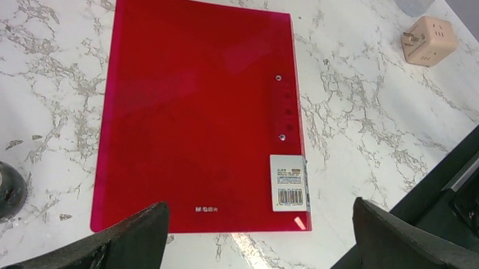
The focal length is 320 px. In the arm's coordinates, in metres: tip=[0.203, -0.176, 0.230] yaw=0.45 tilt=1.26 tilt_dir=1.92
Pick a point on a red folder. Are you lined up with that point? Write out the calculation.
Red folder: pixel (193, 109)
Where the gripper would land if lowered straight down: (201, 255)
Error right in the image: about -0.023 m
Error up in the image: about 0.171 m
Image right, in the arm's axes = (cos(yaw), sin(yaw)) = (cos(0.45), sin(0.45)) = (0.900, 0.435)
Image up, in the arm's axes = (-sin(yaw), cos(yaw)) = (-0.435, 0.900)
Move = error right * image right + error up * image up = -0.023 * (0.900, 0.435) + 0.171 * (-0.435, 0.900) = (-0.095, 0.144) m
New position = tip + move = (0.203, -0.176) + (-0.095, 0.144) = (0.108, -0.032) m
Length of the move = sqrt((-0.095)^2 + 0.144^2) = 0.173 m
Lined up (within 0.02 m)? 0.173 >= 0.02, so no
